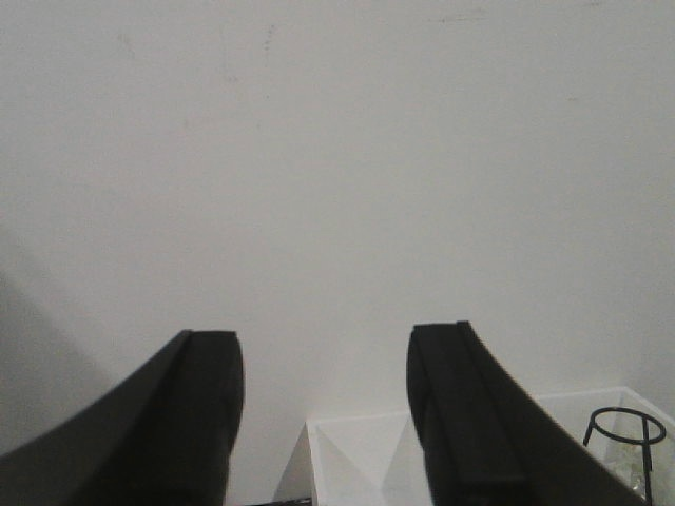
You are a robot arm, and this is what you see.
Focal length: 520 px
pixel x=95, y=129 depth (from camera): 630 mm
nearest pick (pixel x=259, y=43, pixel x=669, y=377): pixel x=259, y=43
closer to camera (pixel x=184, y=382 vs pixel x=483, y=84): pixel x=184, y=382
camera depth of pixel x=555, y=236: 725 mm
